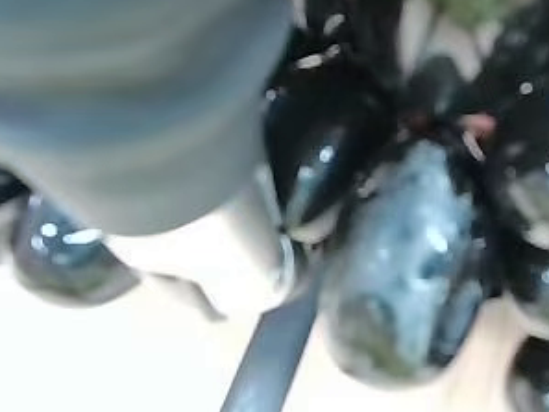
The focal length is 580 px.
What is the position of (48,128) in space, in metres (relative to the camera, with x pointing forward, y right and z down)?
(0.060, -0.022, -0.008)

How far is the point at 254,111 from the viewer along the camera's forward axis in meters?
0.070

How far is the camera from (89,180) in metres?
0.066

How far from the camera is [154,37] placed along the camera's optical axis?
0.055 metres

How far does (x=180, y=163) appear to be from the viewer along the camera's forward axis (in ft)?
0.222

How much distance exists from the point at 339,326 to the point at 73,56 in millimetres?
50

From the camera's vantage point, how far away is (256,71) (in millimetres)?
66

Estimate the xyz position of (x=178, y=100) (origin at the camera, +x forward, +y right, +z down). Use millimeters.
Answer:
(61, -10, -11)

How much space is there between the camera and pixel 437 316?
7.7 cm

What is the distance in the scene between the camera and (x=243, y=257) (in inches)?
3.24

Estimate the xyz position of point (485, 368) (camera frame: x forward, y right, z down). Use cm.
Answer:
(11.3, 4.2, 3.2)

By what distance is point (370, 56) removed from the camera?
0.082 m

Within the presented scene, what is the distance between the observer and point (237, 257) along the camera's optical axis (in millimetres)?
82
